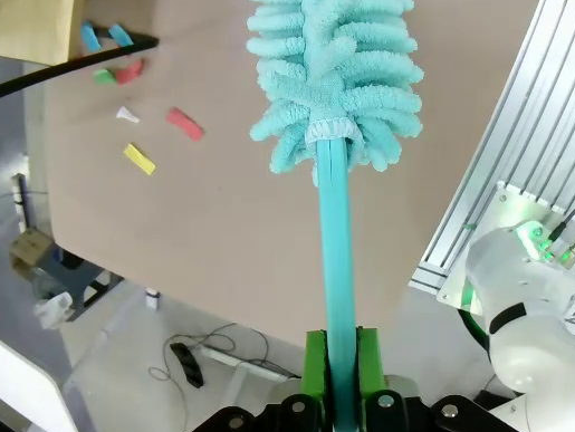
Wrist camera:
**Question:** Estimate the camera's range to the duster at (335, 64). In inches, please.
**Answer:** 4.7 in

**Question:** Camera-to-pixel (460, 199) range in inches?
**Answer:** 23.1 in

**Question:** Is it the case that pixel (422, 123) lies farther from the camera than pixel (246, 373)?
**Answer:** no

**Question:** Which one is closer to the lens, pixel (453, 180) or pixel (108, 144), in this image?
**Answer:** pixel (453, 180)

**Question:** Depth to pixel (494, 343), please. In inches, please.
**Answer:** 17.5 in

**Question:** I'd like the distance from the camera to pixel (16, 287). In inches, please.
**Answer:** 95.5 in

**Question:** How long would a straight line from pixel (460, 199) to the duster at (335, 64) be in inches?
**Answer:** 20.9 in

